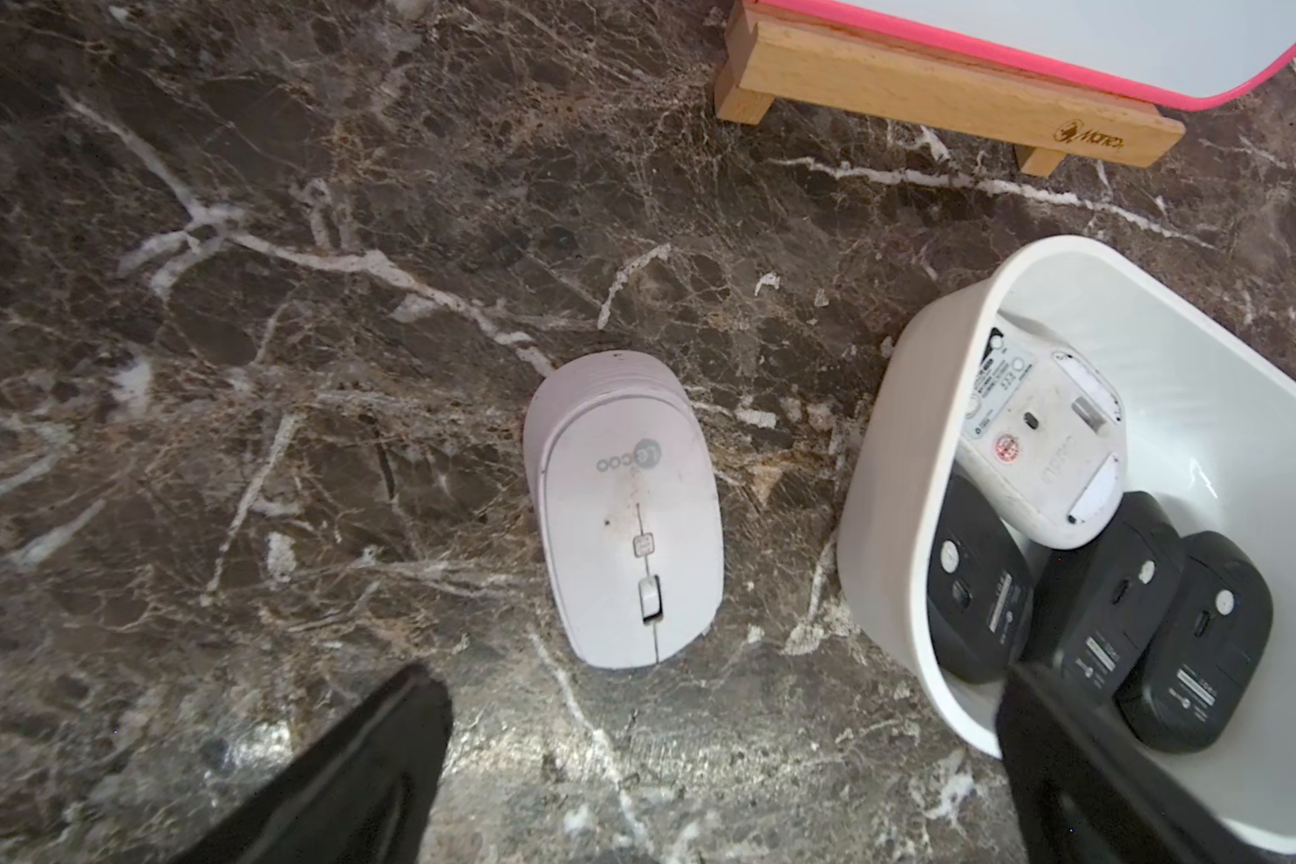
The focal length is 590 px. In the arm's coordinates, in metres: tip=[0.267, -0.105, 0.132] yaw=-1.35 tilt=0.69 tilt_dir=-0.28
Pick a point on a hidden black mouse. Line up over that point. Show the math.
Hidden black mouse: pixel (978, 568)
Where the gripper would land: (613, 578)
Offset right in the image ≈ 0.136 m
Offset up in the image ≈ -0.005 m
Image right, in the arm's axes = (cos(yaw), sin(yaw)) = (cos(-1.35), sin(-1.35)) = (0.219, -0.976)
Image up, in the arm's axes = (-sin(yaw), cos(yaw)) = (0.976, 0.219)
Move = offset right × image right + offset up × image up = 0.136 × (0.219, -0.976) + (-0.005) × (0.976, 0.219) = (0.025, -0.134) m
Target = tip + move = (0.267, -0.105) + (0.025, -0.134) = (0.292, -0.239) m
Distance to move = √(0.025² + (-0.134)²) = 0.136 m
Lined up before the move (within 0.02 m)? 0.136 ≥ 0.02, so no
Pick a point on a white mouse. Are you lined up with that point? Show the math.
White mouse: pixel (623, 487)
Where the gripper would land: (613, 578)
Offset right in the image ≈ 0.002 m
Offset up in the image ≈ 0.026 m
Image right, in the arm's axes = (cos(yaw), sin(yaw)) = (cos(-1.35), sin(-1.35)) = (0.219, -0.976)
Image up, in the arm's axes = (-sin(yaw), cos(yaw)) = (0.976, 0.219)
Move = offset right × image right + offset up × image up = 0.002 × (0.219, -0.976) + 0.026 × (0.976, 0.219) = (0.026, 0.004) m
Target = tip + move = (0.267, -0.105) + (0.026, 0.004) = (0.293, -0.101) m
Distance to move = √(0.026² + 0.004²) = 0.026 m
Lined up (within 0.02 m)? 0.026 ≥ 0.02, so no
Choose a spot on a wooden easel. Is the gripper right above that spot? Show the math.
Wooden easel: pixel (803, 58)
Where the gripper would land: (613, 578)
Offset right in the image ≈ 0.049 m
Offset up in the image ≈ 0.148 m
Image right, in the arm's axes = (cos(yaw), sin(yaw)) = (cos(-1.35), sin(-1.35)) = (0.219, -0.976)
Image up, in the arm's axes = (-sin(yaw), cos(yaw)) = (0.976, 0.219)
Move = offset right × image right + offset up × image up = 0.049 × (0.219, -0.976) + 0.148 × (0.976, 0.219) = (0.155, -0.015) m
Target = tip + move = (0.267, -0.105) + (0.155, -0.015) = (0.422, -0.120) m
Distance to move = √(0.155² + (-0.015)²) = 0.156 m
Lined up (within 0.02 m)? 0.156 ≥ 0.02, so no
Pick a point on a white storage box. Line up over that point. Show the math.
White storage box: pixel (1251, 462)
Where the gripper would land: (613, 578)
Offset right in the image ≈ 0.310 m
Offset up in the image ≈ 0.029 m
Image right, in the arm's axes = (cos(yaw), sin(yaw)) = (cos(-1.35), sin(-1.35)) = (0.219, -0.976)
Image up, in the arm's axes = (-sin(yaw), cos(yaw)) = (0.976, 0.219)
Move = offset right × image right + offset up × image up = 0.310 × (0.219, -0.976) + 0.029 × (0.976, 0.219) = (0.096, -0.296) m
Target = tip + move = (0.267, -0.105) + (0.096, -0.296) = (0.363, -0.401) m
Distance to move = √(0.096² + (-0.296)²) = 0.311 m
Lined up before the move (within 0.02 m)? 0.311 ≥ 0.02, so no
